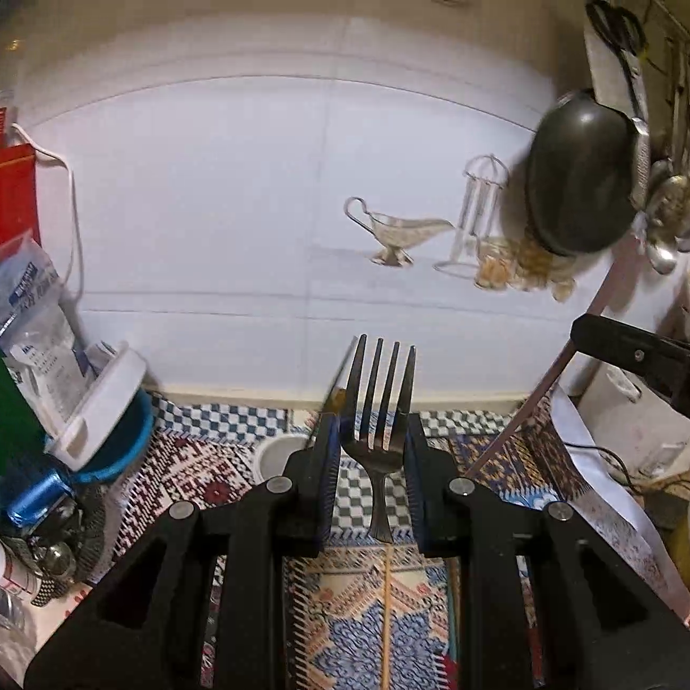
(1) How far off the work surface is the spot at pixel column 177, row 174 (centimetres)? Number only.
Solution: 34.9
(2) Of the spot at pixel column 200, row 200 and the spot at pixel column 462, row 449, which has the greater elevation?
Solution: spot at pixel column 200, row 200
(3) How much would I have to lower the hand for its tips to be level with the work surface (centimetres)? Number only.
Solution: 27.9
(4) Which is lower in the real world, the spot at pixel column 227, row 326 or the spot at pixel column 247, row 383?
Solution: spot at pixel column 247, row 383
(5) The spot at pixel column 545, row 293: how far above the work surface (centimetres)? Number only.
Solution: 24.1
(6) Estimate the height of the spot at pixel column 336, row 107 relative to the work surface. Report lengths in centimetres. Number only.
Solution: 42.8
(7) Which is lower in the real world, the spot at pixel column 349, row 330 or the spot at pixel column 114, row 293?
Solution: spot at pixel column 349, row 330
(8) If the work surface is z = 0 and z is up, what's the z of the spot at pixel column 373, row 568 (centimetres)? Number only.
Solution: 0.0
